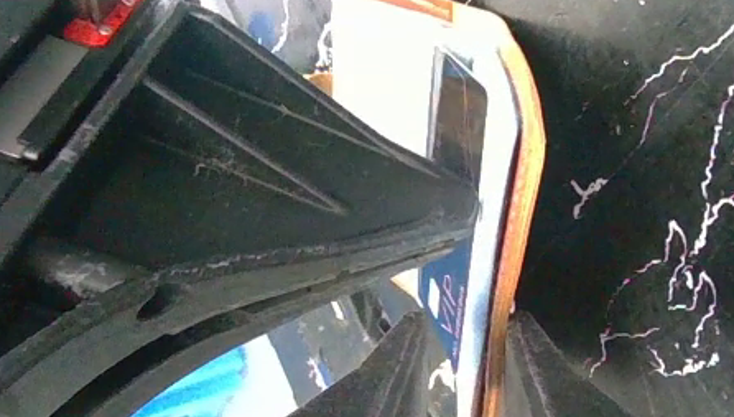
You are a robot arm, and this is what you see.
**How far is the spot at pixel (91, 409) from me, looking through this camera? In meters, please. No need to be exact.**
0.14m.

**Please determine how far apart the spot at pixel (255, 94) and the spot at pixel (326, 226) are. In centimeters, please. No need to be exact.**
4cm.

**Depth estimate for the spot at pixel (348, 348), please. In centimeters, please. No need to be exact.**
35cm.

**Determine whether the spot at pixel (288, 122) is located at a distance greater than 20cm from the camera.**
No.

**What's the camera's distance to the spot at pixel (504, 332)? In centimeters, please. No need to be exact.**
16cm.

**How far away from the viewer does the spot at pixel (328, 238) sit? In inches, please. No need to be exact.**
6in.

